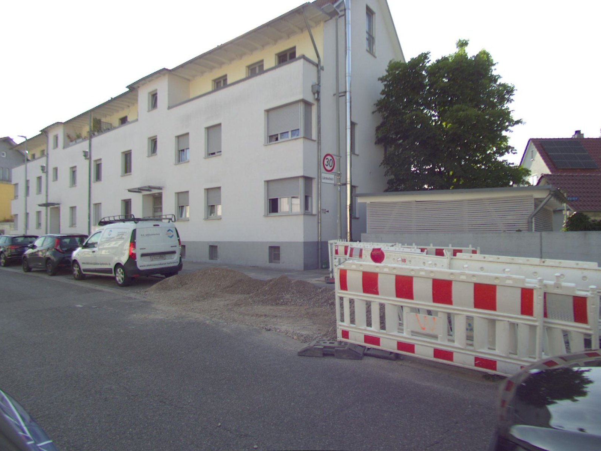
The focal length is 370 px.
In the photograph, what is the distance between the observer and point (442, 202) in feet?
34.7

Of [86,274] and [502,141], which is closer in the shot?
[86,274]

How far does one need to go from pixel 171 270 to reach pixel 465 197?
334 inches

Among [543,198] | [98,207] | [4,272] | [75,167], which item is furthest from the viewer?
[75,167]

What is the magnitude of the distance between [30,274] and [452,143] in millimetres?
16564

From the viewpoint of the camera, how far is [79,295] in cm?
913

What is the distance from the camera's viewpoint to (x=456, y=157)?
1595 cm

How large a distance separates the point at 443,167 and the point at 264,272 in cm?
903

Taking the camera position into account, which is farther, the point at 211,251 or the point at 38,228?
the point at 38,228

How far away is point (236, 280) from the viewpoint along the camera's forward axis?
9.32 meters

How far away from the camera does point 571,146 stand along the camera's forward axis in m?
28.7

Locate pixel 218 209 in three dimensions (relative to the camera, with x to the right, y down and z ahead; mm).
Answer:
(-3662, -682, 16946)

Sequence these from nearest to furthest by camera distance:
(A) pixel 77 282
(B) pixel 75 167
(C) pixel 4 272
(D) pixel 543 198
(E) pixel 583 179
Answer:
(D) pixel 543 198
(A) pixel 77 282
(C) pixel 4 272
(E) pixel 583 179
(B) pixel 75 167

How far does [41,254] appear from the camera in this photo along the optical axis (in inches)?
538

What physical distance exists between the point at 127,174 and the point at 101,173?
2996 millimetres

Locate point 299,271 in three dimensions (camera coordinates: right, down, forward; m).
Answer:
(-0.01, 1.57, 13.23)

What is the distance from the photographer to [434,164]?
650 inches

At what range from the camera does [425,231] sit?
10837mm

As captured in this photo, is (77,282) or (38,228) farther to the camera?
(38,228)

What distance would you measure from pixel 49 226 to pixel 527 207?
105 ft

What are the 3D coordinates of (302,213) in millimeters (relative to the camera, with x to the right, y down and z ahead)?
(79, -408, 13392)

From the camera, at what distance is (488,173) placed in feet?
48.6

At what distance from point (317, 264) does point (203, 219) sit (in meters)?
6.22
